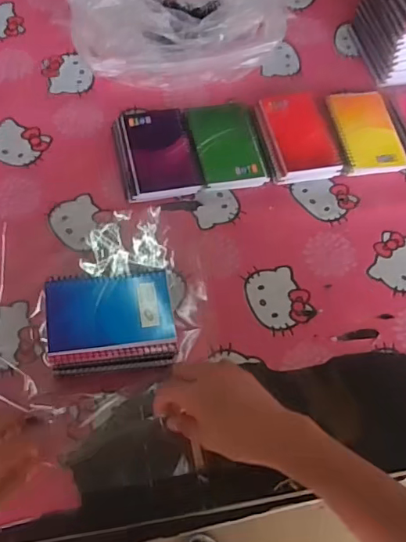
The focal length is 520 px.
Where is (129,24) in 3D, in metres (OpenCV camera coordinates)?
(-0.102, -0.338, 0.713)

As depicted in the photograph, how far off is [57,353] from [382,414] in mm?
363

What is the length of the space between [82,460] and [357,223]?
1.474ft

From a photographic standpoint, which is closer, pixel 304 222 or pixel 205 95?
pixel 304 222

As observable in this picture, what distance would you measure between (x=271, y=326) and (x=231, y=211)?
0.161 metres

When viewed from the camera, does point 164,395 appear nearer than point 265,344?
Yes

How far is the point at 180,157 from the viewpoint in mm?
693

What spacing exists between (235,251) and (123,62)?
330 mm

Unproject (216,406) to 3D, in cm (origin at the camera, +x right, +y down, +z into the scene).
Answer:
(1.2, 12.7, 49.2)

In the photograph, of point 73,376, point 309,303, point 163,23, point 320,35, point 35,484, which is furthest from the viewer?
point 320,35

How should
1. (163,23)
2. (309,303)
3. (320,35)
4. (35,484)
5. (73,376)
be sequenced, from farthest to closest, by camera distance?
(320,35), (163,23), (309,303), (73,376), (35,484)

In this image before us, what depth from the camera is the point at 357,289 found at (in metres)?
0.658

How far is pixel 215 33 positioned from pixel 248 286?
350 mm

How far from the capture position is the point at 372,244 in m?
0.688

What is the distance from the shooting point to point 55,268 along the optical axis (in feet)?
2.049

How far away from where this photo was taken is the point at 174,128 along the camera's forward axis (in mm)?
710

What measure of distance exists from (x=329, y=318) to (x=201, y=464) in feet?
0.757

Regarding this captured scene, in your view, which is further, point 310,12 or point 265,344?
point 310,12

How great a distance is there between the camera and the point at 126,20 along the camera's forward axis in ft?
2.318

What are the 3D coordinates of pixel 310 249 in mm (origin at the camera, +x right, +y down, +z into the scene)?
(135, -27, 674)

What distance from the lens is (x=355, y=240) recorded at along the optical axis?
68.8 cm

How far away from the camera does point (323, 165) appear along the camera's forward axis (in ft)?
2.373

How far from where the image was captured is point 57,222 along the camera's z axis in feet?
2.141
